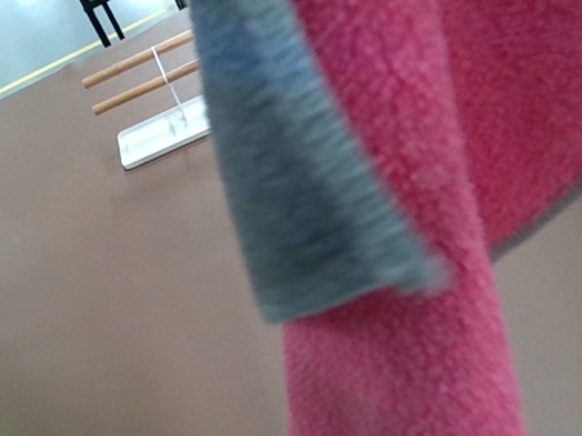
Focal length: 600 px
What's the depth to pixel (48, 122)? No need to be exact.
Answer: 111cm.
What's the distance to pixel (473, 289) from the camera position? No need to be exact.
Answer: 12cm.
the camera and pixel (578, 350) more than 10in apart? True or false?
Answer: True.
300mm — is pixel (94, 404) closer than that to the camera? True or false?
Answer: False.
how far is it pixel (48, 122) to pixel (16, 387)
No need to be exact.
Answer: 61cm.
